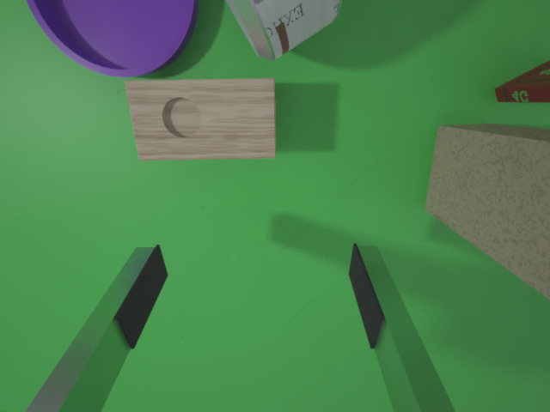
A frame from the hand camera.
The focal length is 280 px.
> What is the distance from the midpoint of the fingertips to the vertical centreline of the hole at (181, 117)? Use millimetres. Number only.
67
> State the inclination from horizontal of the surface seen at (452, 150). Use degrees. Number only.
90
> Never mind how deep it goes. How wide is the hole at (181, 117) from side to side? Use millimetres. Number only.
17
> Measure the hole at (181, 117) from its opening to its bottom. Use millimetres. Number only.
3
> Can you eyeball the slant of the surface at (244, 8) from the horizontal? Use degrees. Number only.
62
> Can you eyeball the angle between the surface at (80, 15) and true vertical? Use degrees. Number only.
90
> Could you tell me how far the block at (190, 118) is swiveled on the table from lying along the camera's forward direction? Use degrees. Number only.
90
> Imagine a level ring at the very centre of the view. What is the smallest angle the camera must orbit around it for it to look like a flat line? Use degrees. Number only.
70
